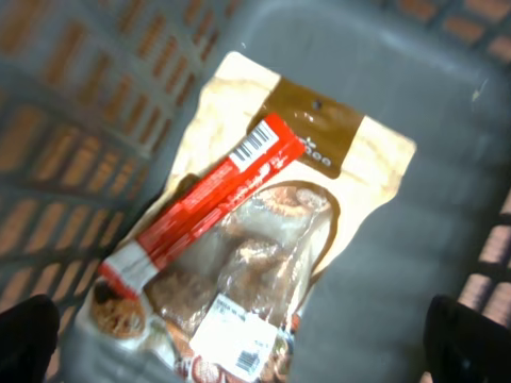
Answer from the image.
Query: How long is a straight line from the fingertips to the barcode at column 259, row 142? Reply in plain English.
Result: About 150 millimetres.
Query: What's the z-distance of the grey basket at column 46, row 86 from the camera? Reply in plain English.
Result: Somewhere near 126 millimetres.
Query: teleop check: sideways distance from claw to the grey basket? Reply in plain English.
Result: Just about 69 millimetres to the left.
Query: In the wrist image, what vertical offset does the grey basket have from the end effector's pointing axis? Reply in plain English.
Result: Moving 52 millimetres up aligns it.
